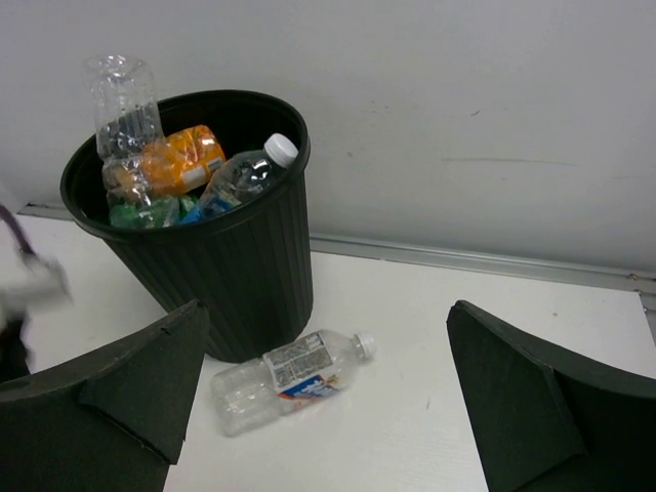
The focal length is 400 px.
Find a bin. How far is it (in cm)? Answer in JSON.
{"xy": [240, 260], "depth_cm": 37.6}
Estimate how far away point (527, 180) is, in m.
0.55
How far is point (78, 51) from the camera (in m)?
0.58
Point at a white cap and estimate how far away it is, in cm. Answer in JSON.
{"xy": [279, 148], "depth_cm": 37.3}
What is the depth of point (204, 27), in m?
0.51
